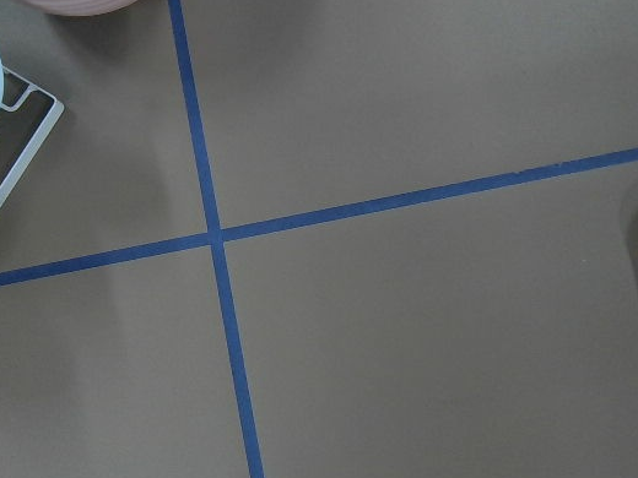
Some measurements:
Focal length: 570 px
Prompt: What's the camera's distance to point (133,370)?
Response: 41.7 cm

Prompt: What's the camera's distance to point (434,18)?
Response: 45.6 cm

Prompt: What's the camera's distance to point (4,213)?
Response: 43.2 cm

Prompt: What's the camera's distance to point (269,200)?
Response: 43.5 cm

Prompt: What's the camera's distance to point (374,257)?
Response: 42.9 cm

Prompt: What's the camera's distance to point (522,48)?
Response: 45.3 cm

